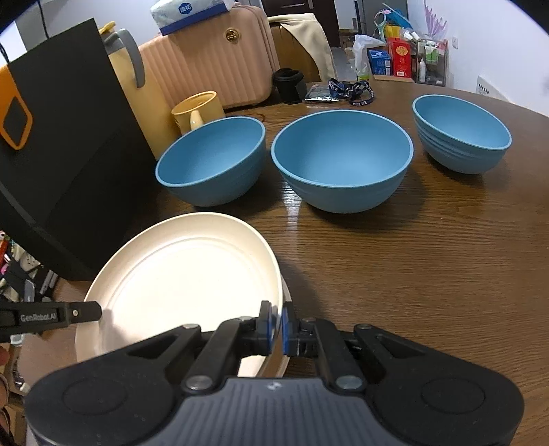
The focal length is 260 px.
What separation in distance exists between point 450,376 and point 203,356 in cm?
7.0

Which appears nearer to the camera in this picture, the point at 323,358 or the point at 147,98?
the point at 323,358

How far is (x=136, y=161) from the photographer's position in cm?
37.8

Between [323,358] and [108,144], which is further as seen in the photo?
[108,144]

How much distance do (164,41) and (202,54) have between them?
98mm

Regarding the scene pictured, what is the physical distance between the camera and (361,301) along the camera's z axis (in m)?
0.22

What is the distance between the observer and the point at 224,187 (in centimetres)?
27.6

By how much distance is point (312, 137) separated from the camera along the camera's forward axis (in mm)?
301

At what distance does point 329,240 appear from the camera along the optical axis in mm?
266

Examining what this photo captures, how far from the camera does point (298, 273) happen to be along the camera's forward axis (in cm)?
25.2

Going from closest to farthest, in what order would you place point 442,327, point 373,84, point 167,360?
1. point 167,360
2. point 442,327
3. point 373,84

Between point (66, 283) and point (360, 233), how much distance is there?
18.30 inches

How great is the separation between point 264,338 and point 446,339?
18.3 cm

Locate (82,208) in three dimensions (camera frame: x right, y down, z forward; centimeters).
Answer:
(-25.9, -5.3, 26.9)

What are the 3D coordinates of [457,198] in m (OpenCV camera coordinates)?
(0.230, -0.062, 0.258)

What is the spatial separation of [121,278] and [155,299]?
4.7 cm

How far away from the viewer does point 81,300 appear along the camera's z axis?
0.978 feet

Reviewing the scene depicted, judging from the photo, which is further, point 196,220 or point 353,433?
point 196,220

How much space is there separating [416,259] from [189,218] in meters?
0.22

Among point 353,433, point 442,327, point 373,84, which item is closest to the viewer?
point 353,433

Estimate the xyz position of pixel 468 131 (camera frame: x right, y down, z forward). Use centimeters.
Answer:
(30.0, -18.1, 28.0)

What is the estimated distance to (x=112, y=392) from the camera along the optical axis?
0.145 ft

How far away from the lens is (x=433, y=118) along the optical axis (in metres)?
0.30
